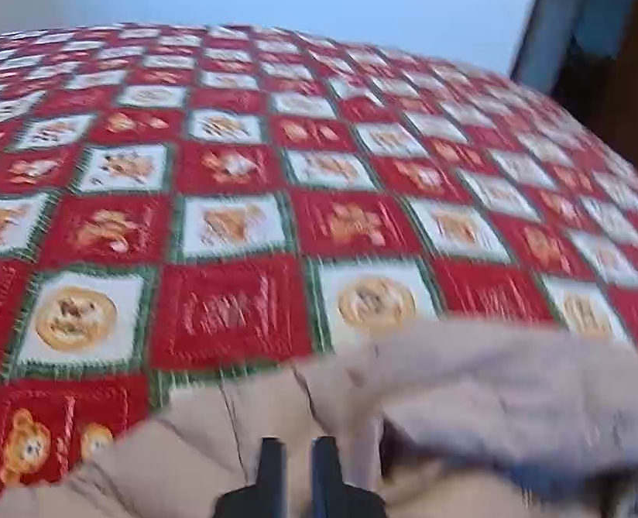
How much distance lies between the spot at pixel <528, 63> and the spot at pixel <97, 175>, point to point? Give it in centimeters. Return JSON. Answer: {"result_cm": 406.2}
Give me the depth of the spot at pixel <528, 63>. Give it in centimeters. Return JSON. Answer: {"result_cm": 354.7}
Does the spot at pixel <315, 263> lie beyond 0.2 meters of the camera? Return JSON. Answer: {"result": true}
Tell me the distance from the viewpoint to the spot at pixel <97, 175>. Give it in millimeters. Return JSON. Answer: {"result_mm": 387}
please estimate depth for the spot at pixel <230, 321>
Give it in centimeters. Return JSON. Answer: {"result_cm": 27.9}
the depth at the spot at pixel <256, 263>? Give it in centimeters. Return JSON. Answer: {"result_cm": 32.3}
